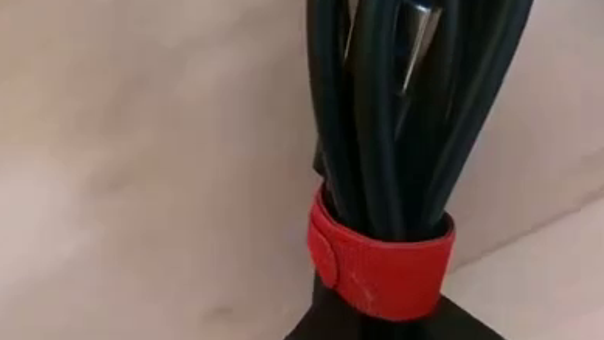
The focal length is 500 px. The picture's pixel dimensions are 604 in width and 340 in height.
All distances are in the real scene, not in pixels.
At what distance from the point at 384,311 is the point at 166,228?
0.185ft

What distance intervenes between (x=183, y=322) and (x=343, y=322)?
5.8 cm

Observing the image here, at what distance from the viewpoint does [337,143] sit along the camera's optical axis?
0.287ft

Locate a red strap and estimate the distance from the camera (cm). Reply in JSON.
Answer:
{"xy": [379, 256], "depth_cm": 8.2}

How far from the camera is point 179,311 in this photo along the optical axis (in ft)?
0.404

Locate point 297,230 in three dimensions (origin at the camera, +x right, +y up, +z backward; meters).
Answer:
(-0.001, -0.014, -0.117)

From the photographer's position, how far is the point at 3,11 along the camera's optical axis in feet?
0.335

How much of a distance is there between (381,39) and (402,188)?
25 mm

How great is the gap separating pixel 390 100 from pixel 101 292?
0.275 ft

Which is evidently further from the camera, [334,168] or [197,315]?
[197,315]

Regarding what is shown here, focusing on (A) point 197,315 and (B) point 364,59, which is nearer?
(B) point 364,59

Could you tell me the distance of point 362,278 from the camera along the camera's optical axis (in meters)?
0.084

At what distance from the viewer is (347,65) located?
8.6 centimetres

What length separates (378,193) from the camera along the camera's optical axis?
0.084m

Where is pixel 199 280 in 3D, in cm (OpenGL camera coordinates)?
(-2.4, -2.7, -12.0)

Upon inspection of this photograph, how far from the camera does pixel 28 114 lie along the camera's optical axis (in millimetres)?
108

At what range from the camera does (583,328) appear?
0.418ft
